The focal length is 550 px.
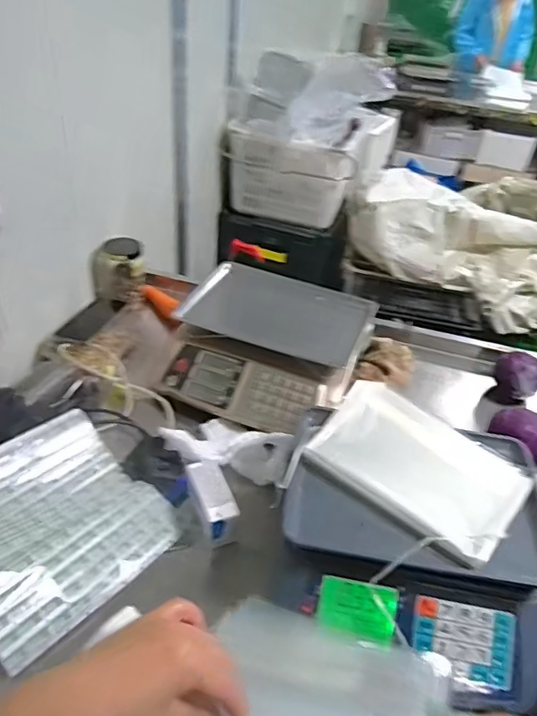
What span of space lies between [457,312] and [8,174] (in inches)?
50.93

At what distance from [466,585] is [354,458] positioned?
20.0cm

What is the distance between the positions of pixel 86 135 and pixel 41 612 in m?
0.812

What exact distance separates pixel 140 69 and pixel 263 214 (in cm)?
72.6

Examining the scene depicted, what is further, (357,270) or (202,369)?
(357,270)

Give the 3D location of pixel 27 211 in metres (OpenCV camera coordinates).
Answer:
(-0.416, -0.253, 0.943)

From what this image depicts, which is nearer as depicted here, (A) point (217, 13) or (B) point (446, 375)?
(B) point (446, 375)

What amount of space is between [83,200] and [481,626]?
97.2 centimetres

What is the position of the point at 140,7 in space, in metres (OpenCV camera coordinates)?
(-0.261, -0.717, 1.117)

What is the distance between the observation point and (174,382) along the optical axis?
3.232 ft

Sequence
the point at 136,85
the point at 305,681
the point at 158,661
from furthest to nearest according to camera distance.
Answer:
1. the point at 136,85
2. the point at 305,681
3. the point at 158,661

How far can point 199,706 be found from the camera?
0.330 meters

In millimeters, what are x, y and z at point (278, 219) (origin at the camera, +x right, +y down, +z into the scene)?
(32, -464, 1834)

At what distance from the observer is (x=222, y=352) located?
99.8cm

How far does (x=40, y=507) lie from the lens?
29.31 inches

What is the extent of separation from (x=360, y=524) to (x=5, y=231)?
743 millimetres

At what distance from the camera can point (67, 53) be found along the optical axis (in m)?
0.908

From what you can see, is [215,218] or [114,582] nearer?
[114,582]

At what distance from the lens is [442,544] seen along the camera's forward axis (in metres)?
0.634

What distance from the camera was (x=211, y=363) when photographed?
0.988 m

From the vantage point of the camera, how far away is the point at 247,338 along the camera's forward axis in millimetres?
1027

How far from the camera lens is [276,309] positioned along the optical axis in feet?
3.447

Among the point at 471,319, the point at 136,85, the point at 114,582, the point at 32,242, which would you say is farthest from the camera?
the point at 471,319
